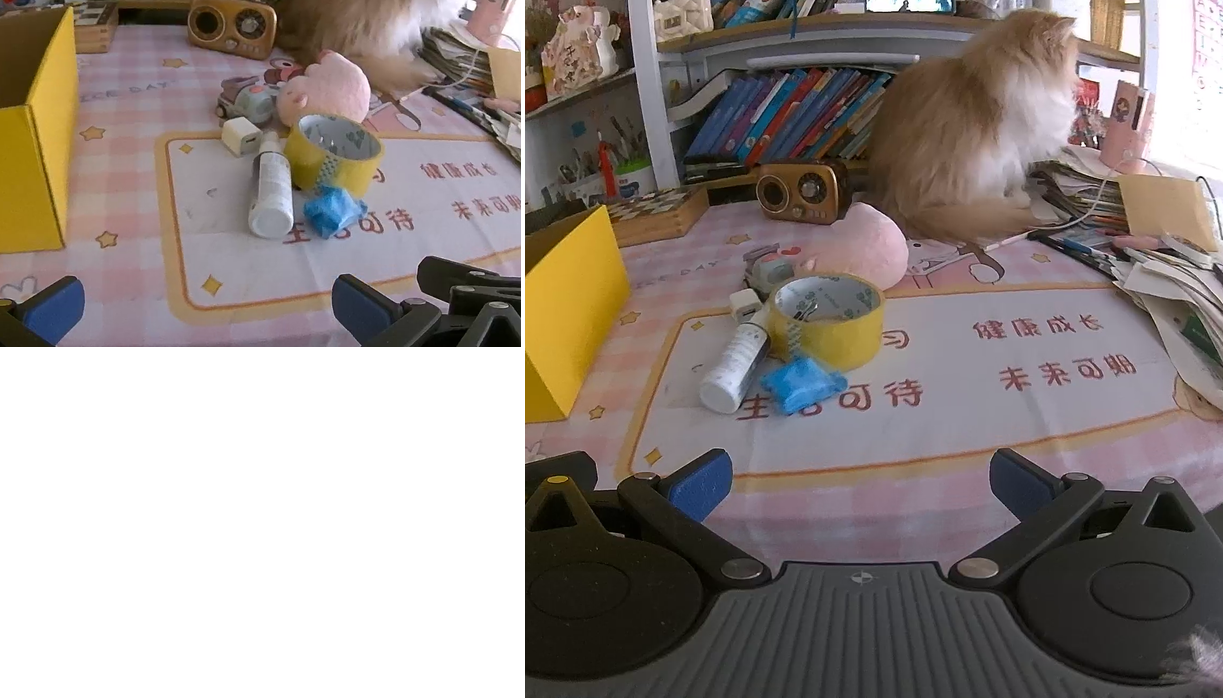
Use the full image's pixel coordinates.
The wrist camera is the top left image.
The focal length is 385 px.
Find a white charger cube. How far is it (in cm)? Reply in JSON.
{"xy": [241, 136], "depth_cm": 34.7}
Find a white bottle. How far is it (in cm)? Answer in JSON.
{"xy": [271, 186], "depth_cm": 28.4}
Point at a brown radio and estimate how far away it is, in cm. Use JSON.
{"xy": [232, 26], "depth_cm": 52.5}
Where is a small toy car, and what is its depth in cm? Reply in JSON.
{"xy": [247, 99], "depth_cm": 37.9}
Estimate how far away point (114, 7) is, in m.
0.582
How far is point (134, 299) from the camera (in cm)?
23.6
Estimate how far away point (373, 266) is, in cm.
27.1
